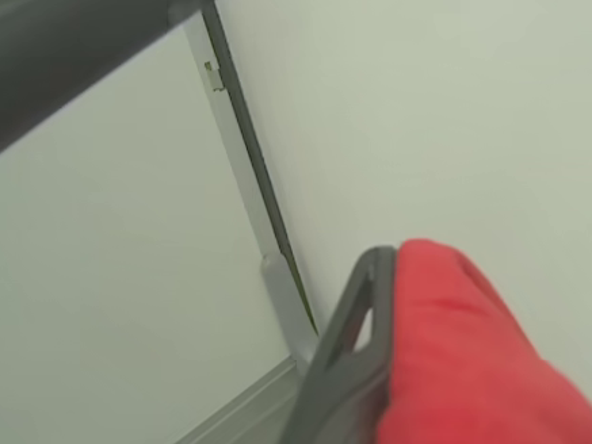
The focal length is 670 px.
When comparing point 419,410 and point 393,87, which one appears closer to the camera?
point 419,410

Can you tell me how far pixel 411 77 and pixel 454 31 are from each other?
0.278 ft

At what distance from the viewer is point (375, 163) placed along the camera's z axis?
0.792m

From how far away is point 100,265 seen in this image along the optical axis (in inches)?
30.95

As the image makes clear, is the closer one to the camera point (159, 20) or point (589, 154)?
point (159, 20)

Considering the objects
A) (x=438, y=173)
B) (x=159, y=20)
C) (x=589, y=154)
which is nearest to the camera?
(x=159, y=20)

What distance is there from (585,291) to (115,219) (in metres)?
0.519

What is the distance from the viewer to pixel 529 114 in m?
0.582

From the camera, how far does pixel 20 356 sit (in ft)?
2.446

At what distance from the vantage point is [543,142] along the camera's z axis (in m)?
0.579

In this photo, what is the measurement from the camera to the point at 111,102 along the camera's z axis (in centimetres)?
77.3

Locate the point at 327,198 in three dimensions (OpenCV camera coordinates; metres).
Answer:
(0.043, -0.032, 0.898)

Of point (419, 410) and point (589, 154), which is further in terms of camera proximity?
point (589, 154)

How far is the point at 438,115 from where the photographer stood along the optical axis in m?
0.678

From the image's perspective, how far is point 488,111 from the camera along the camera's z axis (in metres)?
0.620

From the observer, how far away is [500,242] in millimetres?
678

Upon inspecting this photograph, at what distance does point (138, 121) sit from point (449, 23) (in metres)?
0.371

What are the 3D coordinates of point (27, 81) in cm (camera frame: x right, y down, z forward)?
(-4.5, -2.4, 12.4)

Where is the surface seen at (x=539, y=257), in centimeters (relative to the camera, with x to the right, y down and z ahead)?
(24.7, 3.6, 64.0)

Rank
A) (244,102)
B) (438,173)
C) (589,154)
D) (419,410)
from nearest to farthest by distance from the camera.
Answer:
(419,410) → (589,154) → (438,173) → (244,102)

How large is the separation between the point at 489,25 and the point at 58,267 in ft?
1.675

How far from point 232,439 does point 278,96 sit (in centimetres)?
46.5

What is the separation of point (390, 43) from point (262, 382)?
49.6cm
